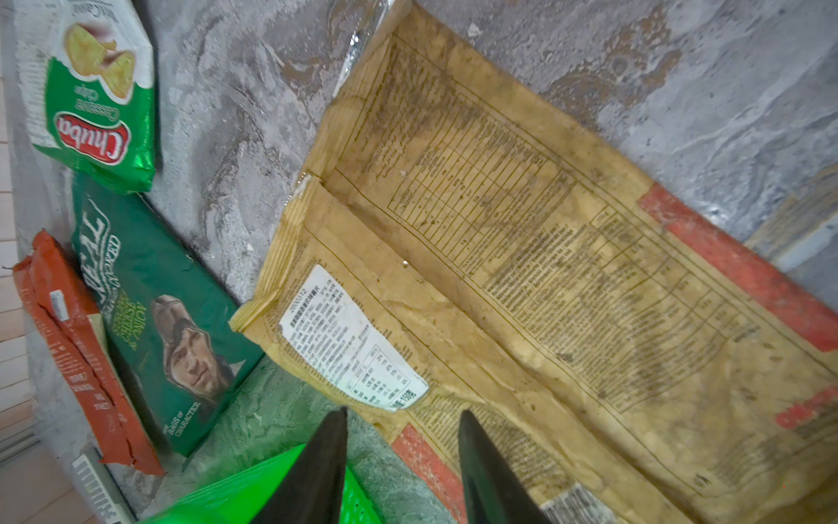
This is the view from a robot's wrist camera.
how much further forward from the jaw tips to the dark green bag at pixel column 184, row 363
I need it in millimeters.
142
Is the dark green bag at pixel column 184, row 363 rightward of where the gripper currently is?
Nope
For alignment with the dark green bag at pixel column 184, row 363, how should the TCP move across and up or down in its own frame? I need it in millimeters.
left 207; down 118
